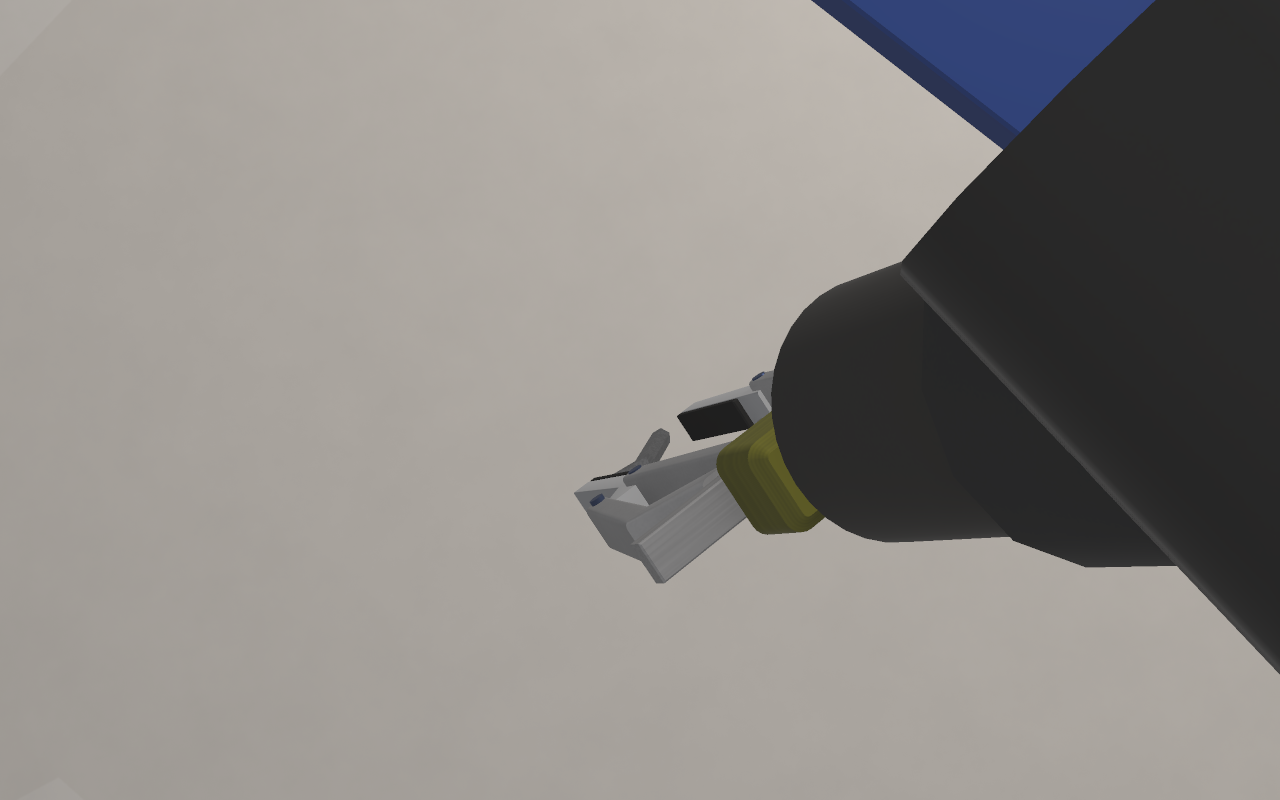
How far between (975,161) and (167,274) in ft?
2.593

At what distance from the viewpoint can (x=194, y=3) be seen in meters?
1.475

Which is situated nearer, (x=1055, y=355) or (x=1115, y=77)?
(x=1115, y=77)

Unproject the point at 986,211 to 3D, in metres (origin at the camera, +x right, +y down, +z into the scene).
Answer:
(0.048, -0.026, 0.205)

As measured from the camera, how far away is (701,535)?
36.5 centimetres

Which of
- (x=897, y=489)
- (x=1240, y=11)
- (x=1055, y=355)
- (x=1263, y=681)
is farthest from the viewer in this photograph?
(x=1263, y=681)

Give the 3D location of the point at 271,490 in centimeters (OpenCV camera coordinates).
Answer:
(-34.7, 8.5, 139.9)

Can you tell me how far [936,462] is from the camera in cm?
29.2

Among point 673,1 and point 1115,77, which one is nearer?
point 1115,77

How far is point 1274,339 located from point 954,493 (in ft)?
0.364

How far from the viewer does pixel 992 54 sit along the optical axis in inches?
32.09

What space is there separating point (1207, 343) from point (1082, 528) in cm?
7.2

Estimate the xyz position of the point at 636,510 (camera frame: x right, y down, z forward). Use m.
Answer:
(-0.001, 0.029, 0.389)

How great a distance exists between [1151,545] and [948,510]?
56mm

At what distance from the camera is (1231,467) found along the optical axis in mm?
199

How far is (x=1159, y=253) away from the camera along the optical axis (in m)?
0.193

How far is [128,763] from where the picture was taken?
4.462 feet

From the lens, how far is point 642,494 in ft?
1.429

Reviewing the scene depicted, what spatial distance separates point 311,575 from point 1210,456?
125.6 centimetres

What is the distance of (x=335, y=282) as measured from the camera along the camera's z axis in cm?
143.0

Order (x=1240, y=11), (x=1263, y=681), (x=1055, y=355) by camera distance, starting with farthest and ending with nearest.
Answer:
(x=1263, y=681), (x=1055, y=355), (x=1240, y=11)

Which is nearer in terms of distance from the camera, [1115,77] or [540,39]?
[1115,77]

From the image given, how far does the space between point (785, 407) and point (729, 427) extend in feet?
0.456
